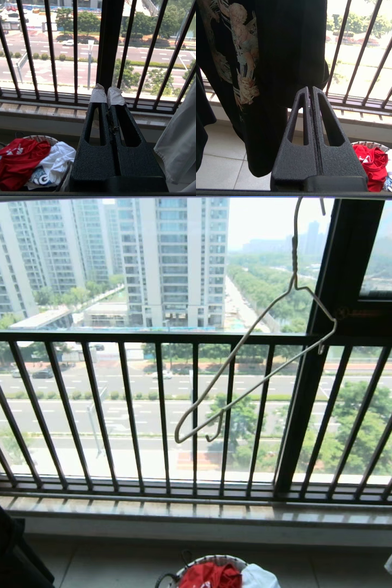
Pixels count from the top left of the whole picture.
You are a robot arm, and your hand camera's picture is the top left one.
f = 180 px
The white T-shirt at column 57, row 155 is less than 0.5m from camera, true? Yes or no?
No
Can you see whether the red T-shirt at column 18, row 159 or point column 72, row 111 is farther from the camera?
point column 72, row 111
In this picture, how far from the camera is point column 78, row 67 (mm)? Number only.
1020
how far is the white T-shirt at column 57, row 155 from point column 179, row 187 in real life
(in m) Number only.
0.783
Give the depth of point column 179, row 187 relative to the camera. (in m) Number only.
1.087
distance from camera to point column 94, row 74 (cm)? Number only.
106.5
